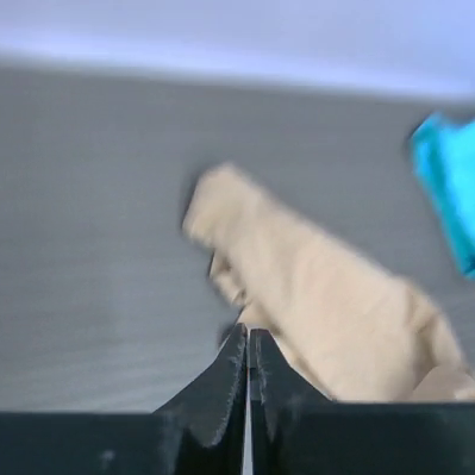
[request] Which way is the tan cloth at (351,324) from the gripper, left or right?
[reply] Right
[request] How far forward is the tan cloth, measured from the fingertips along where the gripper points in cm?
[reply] About 20.6 centimeters
